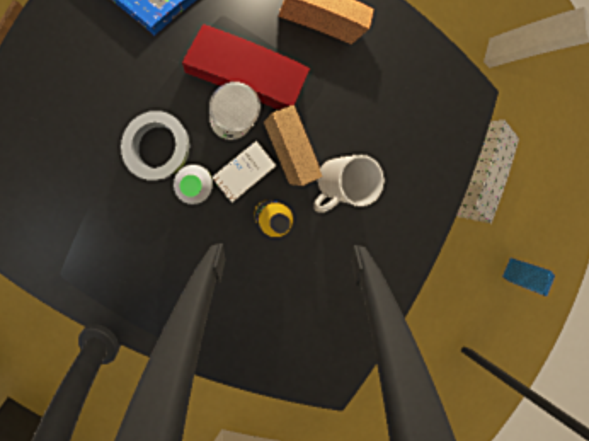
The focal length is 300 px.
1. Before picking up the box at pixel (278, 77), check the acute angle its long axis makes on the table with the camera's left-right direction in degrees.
Approximately 22°.
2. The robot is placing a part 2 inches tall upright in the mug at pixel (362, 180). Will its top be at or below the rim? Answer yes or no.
Yes.
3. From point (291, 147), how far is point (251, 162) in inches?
Approximately 3 inches.
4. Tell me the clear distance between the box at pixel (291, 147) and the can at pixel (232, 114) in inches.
Approximately 1 inch.
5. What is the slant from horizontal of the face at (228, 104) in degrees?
Approximately 0°.
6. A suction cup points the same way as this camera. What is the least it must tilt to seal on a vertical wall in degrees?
Approximately 73°.
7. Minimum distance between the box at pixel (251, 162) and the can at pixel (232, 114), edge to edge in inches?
Approximately 1 inch.
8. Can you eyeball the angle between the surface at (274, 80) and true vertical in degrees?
Approximately 90°.
